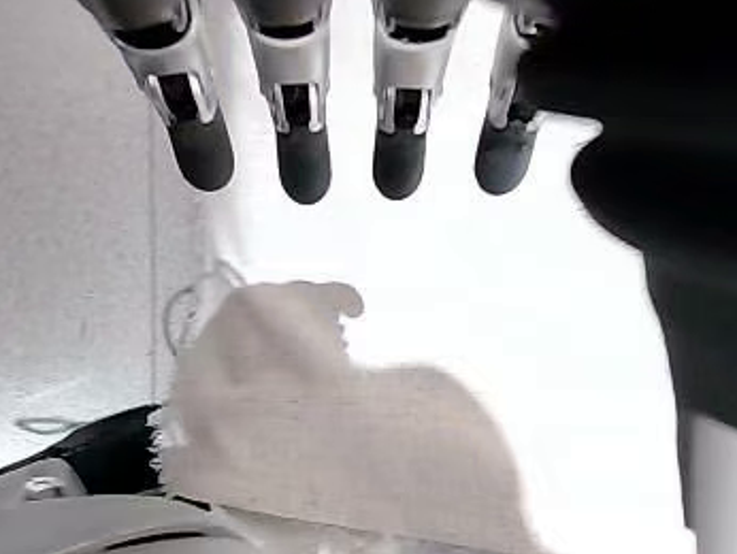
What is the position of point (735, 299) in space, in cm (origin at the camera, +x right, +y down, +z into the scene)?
(3.6, 0.3, 6.9)

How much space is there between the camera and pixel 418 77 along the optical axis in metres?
0.164

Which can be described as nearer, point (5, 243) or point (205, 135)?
point (205, 135)

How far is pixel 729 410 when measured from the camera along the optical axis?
3.25 inches

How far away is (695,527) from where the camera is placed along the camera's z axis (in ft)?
0.353

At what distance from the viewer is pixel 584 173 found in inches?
2.89

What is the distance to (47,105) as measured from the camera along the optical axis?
24.77 inches

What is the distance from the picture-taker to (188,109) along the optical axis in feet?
0.504

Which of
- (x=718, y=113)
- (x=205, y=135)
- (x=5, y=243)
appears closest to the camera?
(x=718, y=113)

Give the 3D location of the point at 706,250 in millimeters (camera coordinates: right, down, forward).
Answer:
(31, -2, 66)

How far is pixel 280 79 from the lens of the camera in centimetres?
16.6

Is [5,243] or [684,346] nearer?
[684,346]

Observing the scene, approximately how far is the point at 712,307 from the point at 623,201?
0.015 m

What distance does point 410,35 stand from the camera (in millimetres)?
148

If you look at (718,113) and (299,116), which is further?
(299,116)

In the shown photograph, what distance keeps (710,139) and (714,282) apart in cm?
1.5

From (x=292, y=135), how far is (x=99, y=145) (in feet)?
1.655

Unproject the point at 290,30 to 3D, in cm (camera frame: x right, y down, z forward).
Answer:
(-1.7, -5.2, 14.9)

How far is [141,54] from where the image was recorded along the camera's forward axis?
131 millimetres

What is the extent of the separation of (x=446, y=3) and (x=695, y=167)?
6.5 cm

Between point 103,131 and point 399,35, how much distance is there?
551mm

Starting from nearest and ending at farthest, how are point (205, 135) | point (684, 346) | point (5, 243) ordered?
1. point (684, 346)
2. point (205, 135)
3. point (5, 243)

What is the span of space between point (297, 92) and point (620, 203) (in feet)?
0.381
